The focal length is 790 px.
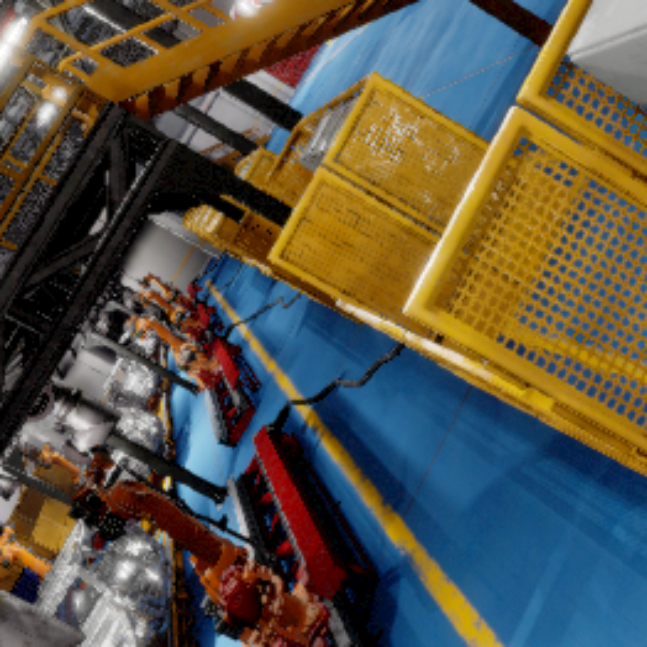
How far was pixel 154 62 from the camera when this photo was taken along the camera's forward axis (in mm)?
7042

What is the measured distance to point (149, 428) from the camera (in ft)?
69.7

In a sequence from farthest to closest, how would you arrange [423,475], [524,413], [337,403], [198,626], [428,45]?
[428,45] → [198,626] → [337,403] → [423,475] → [524,413]

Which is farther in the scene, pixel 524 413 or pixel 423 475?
pixel 423 475

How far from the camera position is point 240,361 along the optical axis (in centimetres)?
1833

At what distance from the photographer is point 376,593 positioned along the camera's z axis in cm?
747

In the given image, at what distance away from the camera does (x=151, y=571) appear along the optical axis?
1228 cm

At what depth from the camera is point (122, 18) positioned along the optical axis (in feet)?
50.0

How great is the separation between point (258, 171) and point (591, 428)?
12.1 metres

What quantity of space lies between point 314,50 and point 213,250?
1832 cm

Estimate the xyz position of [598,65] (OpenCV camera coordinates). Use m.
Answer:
(1.08, -1.02, 3.01)

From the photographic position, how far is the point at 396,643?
681 cm

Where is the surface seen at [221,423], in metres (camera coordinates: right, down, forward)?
(-1.97, 1.74, 15.53)

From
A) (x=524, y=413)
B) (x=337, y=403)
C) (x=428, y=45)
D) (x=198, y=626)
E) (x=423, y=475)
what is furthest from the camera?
(x=428, y=45)

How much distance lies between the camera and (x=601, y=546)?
518 centimetres

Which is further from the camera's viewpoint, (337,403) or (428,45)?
(428,45)

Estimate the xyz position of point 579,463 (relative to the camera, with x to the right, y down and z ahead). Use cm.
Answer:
(172, 87, 572)

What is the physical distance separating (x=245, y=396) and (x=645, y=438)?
12587 millimetres

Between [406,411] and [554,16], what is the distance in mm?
5887

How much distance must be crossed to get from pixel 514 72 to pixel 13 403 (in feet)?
25.7

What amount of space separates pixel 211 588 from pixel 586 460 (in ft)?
11.6

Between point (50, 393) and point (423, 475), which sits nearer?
point (423, 475)

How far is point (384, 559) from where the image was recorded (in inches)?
301
